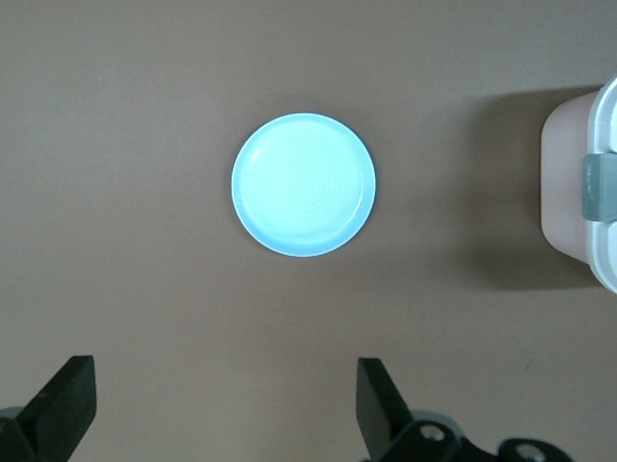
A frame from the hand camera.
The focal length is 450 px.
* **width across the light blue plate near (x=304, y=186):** 7.3 in
